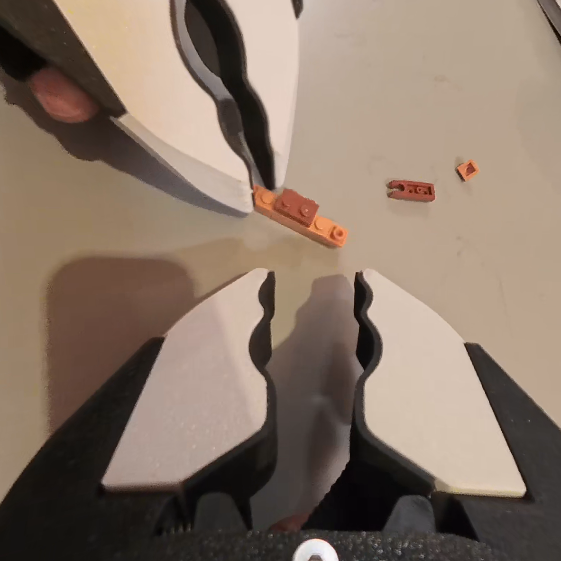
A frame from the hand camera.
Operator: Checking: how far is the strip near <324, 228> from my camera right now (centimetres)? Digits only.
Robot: 15.7
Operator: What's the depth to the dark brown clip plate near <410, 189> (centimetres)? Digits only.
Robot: 17.8
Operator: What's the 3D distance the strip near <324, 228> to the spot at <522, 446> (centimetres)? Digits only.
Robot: 10.9
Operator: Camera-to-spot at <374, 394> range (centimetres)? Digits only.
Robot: 7.7
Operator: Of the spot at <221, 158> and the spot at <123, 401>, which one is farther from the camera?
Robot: spot at <221, 158>
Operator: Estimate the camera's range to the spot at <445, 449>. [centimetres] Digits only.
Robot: 6.5
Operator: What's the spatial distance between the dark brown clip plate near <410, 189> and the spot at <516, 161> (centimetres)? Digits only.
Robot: 7.5
